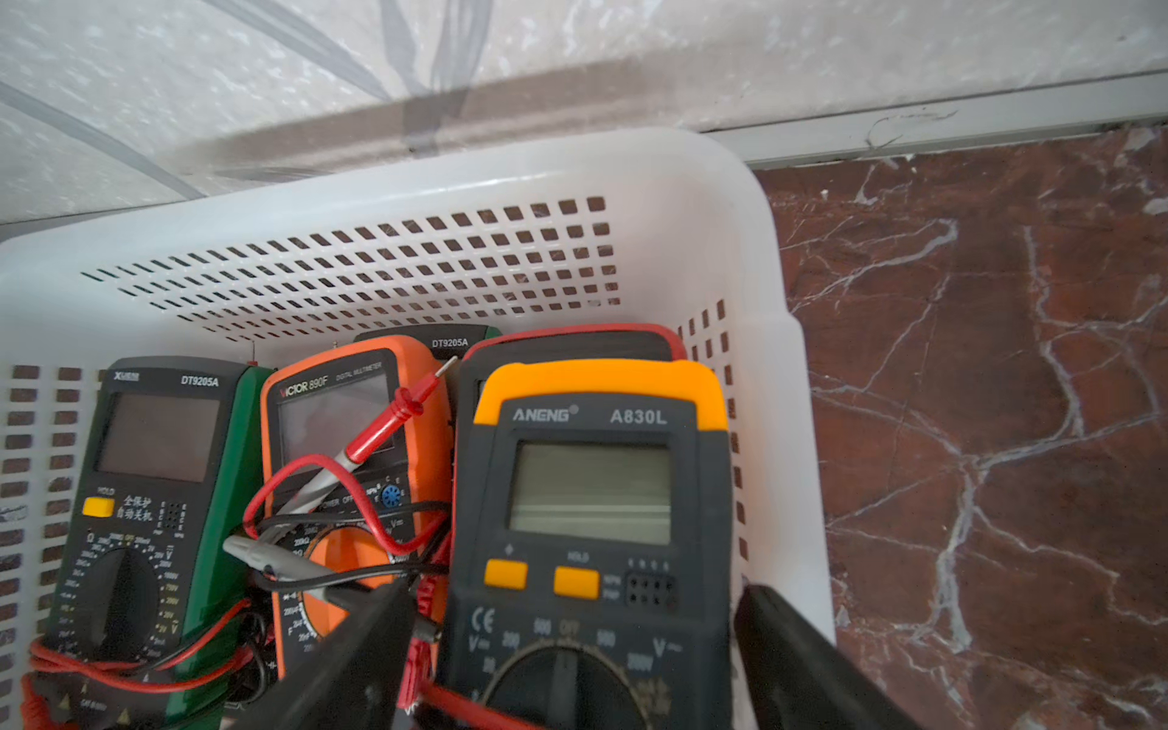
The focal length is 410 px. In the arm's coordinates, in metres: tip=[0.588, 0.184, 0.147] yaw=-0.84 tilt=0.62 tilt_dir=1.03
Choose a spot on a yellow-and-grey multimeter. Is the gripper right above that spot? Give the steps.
Yellow-and-grey multimeter: pixel (594, 491)
Where the gripper would land: (572, 601)
Gap right in the image ~ 0.004 m
Gap up in the image ~ 0.023 m
Image right, in the arm's axes = (cos(yaw), sin(yaw)) = (cos(-0.84), sin(-0.84)) = (0.667, -0.745)
Image up, in the arm's axes = (-sin(yaw), cos(yaw)) = (0.745, 0.667)
Move = gap right * image right + gap up * image up = 0.004 * (0.667, -0.745) + 0.023 * (0.745, 0.667) = (0.020, 0.012) m
Goal = tip + move = (0.588, 0.184) + (0.020, 0.012) = (0.608, 0.196) m
Distance to move = sqrt(0.020**2 + 0.012**2) = 0.023 m
Lined up (within 0.02 m)? 0.023 >= 0.02, so no
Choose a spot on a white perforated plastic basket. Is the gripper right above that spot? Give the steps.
White perforated plastic basket: pixel (442, 191)
Where the gripper would land: (572, 601)
Gap right in the image ~ -0.054 m
Gap up in the image ~ 0.115 m
Image right, in the arm's axes = (cos(yaw), sin(yaw)) = (cos(-0.84), sin(-0.84)) = (0.667, -0.745)
Image up, in the arm's axes = (-sin(yaw), cos(yaw)) = (0.745, 0.667)
Move = gap right * image right + gap up * image up = -0.054 * (0.667, -0.745) + 0.115 * (0.745, 0.667) = (0.050, 0.117) m
Goal = tip + move = (0.588, 0.184) + (0.050, 0.117) = (0.638, 0.301) m
Distance to move = sqrt(0.050**2 + 0.117**2) = 0.127 m
Lined up (within 0.02 m)? 0.127 >= 0.02, so no
